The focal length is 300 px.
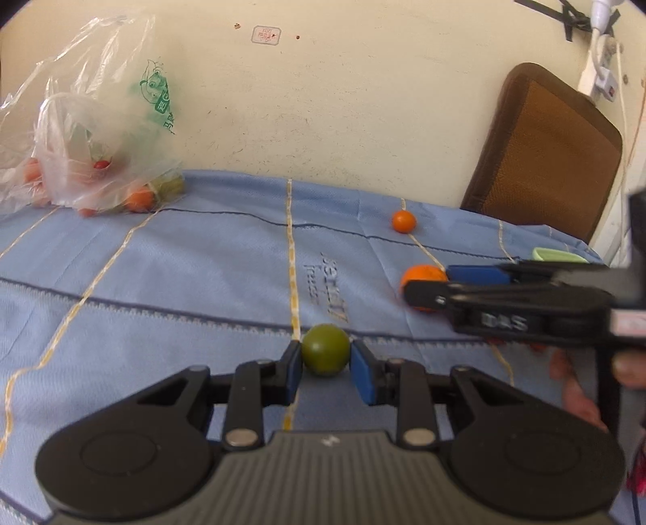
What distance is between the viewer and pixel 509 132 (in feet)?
1.13

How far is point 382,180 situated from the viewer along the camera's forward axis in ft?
1.34

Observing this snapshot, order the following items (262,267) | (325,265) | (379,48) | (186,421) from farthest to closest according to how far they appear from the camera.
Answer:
(379,48) > (325,265) > (262,267) > (186,421)

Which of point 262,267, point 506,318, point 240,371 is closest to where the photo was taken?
point 240,371

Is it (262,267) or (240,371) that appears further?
(262,267)

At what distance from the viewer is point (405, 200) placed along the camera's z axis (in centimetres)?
40.9

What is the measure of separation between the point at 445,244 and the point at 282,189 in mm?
226

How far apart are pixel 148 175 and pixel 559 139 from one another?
589 mm

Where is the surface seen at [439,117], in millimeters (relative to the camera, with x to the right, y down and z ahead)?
(151, -221, 354)

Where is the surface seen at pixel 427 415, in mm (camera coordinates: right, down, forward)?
(25, 35, 68)

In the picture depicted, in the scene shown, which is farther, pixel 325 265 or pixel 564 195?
pixel 564 195

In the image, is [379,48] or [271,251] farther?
[379,48]

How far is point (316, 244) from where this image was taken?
293 millimetres

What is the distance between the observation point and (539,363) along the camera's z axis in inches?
8.09

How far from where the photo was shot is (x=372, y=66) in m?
0.31

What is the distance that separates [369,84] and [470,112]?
0.501ft

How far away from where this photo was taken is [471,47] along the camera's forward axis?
0.943 feet

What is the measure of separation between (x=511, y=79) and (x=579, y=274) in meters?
0.31

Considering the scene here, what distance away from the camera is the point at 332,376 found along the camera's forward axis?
0.16 meters

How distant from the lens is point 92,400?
109 millimetres

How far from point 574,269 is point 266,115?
370mm

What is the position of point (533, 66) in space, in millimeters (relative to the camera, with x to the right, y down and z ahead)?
(292, -304, 275)

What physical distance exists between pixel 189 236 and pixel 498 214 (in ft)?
1.46
